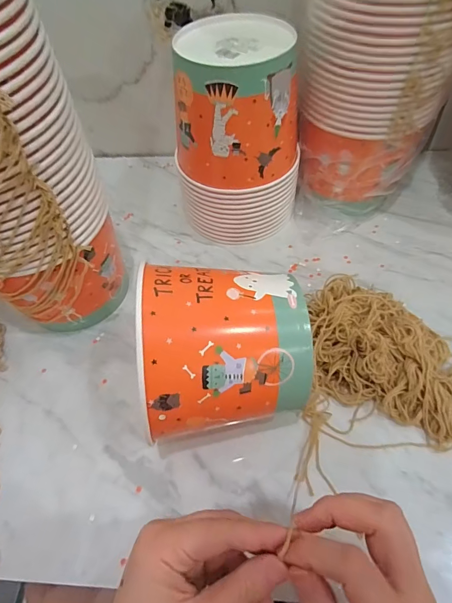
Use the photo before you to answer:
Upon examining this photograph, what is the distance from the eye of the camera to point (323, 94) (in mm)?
415

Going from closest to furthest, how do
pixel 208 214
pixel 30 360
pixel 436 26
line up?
pixel 436 26 < pixel 30 360 < pixel 208 214

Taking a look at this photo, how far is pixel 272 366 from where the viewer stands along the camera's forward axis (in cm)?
28.9

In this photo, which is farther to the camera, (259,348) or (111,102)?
(111,102)

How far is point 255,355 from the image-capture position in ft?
0.932

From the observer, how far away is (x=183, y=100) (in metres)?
0.400

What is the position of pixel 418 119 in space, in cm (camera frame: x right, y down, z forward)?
(21.3, -20.2, 40.9)

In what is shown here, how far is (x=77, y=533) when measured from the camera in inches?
13.16

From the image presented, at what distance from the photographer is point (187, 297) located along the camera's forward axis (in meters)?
0.289

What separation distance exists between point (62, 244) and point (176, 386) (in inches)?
6.60

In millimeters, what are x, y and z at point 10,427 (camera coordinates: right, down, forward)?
(-229, 134, 392)

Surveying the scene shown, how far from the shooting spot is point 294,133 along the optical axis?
0.438 metres

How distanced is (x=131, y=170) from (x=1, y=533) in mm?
521

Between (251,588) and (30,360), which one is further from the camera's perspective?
(30,360)

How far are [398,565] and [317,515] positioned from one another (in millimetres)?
47

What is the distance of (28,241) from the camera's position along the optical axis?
0.311m

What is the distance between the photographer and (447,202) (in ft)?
1.764

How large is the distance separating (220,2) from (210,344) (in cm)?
45.2

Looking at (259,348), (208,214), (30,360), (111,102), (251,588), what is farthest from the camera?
(111,102)

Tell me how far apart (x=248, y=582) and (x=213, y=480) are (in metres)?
0.149

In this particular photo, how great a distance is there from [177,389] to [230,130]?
278 millimetres

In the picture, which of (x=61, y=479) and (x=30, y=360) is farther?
(x=30, y=360)

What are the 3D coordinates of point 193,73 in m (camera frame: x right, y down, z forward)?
(-0.033, -0.227, 0.367)
